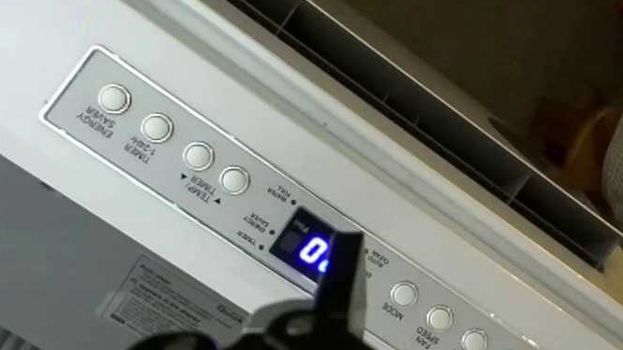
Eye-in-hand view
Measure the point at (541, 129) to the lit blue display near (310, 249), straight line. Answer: Close to 0.889 m.
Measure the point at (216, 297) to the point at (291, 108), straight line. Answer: Close to 0.119 m.
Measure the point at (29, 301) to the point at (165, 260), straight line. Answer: Close to 0.094 m.
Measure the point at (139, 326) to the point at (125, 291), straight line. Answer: Close to 0.025 m.
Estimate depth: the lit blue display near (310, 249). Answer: I'd estimate 0.386 m.
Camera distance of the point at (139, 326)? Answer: 0.433 m or so.
